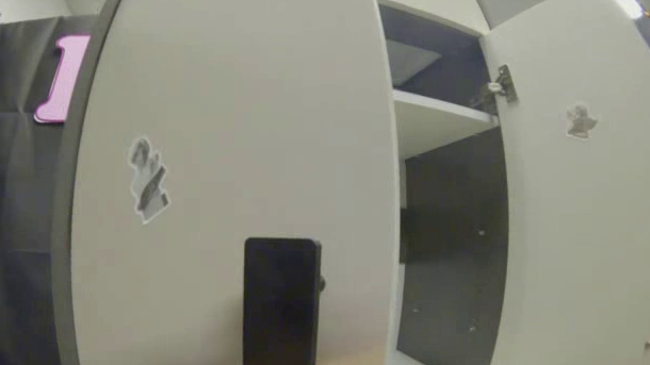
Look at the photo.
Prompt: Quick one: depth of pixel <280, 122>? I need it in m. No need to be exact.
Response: 0.18 m

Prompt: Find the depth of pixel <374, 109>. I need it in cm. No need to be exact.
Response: 18 cm

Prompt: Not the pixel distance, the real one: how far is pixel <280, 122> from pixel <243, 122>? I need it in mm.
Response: 21 mm

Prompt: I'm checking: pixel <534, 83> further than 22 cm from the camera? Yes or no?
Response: yes

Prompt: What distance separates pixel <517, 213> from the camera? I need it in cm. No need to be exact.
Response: 40 cm

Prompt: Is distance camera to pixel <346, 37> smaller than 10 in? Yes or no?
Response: yes

